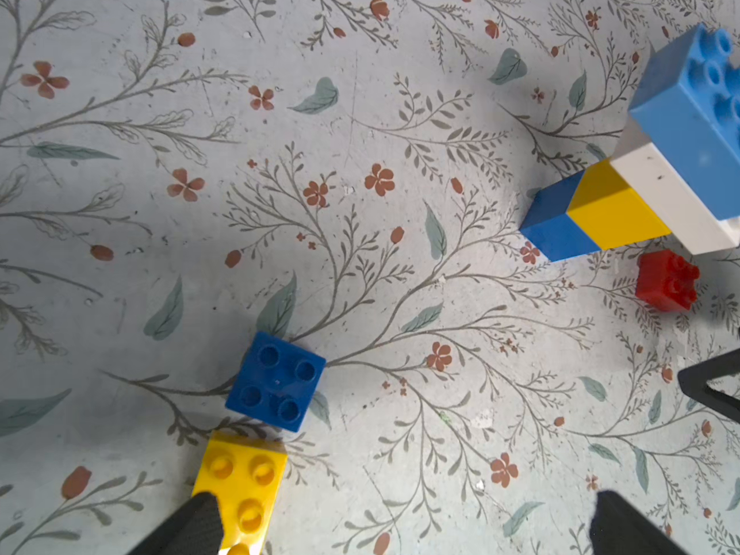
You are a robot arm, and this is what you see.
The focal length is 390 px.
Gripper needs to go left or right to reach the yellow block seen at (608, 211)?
right

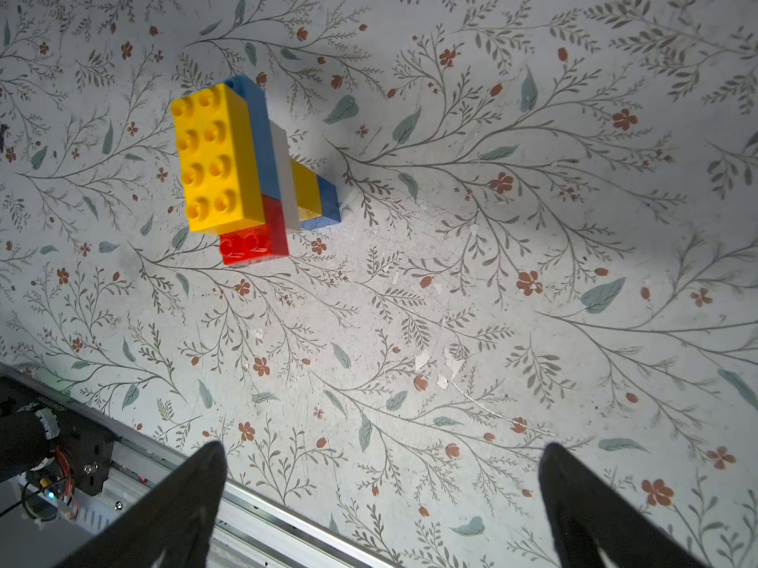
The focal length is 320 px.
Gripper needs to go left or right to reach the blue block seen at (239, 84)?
left

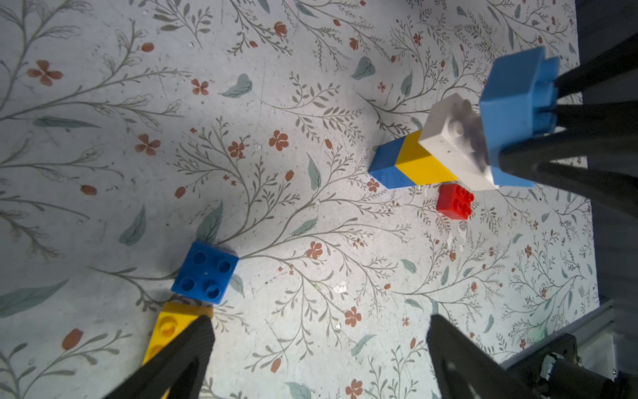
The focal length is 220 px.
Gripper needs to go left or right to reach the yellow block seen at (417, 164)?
right

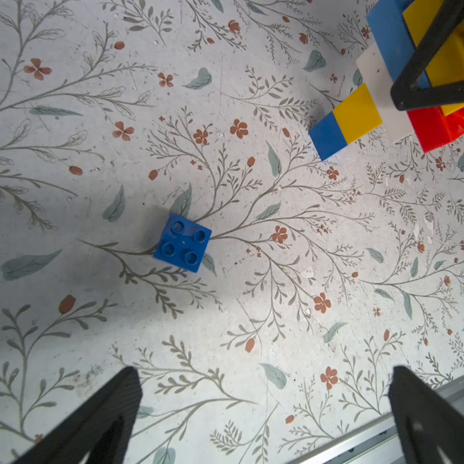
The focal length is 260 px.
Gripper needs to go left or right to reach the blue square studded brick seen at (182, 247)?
left

